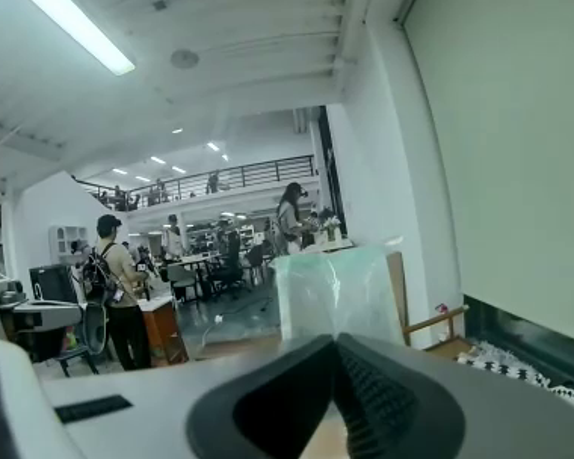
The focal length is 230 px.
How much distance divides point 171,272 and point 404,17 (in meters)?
4.162

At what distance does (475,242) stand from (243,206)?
3.757 m

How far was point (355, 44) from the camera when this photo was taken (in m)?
1.471

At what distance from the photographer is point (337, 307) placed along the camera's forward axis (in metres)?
0.113

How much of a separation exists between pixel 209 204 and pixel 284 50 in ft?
9.929

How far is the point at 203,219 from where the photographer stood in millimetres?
4276

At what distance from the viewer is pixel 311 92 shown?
2246mm

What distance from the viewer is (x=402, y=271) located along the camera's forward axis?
1.459 meters

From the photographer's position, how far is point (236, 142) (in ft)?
14.045

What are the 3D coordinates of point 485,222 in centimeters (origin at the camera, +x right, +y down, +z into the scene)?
(89.8, -2.8, 79.8)

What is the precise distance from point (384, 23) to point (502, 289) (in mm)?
1754

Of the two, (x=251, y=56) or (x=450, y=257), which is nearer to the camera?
(x=450, y=257)

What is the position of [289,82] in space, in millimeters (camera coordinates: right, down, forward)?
(-32, -1584, 2237)

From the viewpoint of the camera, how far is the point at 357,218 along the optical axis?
2.699m

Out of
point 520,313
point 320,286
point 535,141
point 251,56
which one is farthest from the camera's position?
point 251,56

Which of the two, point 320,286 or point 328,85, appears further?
point 328,85

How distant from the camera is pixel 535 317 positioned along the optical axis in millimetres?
535

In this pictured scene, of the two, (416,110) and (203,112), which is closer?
(416,110)

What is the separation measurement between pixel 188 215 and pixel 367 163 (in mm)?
3519

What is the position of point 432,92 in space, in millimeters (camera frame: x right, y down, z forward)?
(786, -786, 995)

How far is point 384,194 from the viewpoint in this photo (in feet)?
5.203

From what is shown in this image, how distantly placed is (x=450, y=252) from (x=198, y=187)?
13.817ft

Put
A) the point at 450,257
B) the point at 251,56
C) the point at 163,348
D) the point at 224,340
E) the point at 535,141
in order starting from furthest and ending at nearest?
1. the point at 224,340
2. the point at 163,348
3. the point at 251,56
4. the point at 450,257
5. the point at 535,141
